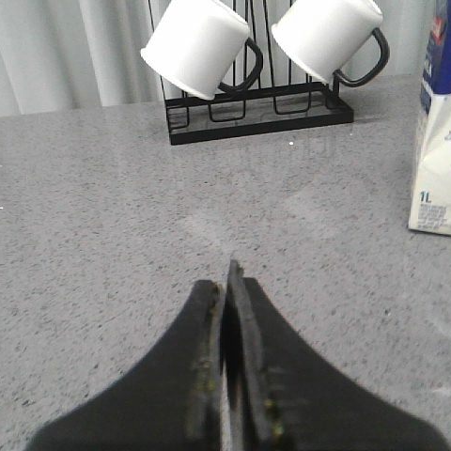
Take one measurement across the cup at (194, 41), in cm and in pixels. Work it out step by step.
Actual size ≈ 12.5 cm
Endpoints: (161, 21), (256, 78)
Size in pixels = √((256 − 161)² + (78 − 21)²) = 111 px
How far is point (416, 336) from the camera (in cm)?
27.8
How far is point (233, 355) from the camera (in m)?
0.100
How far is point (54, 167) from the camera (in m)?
0.530
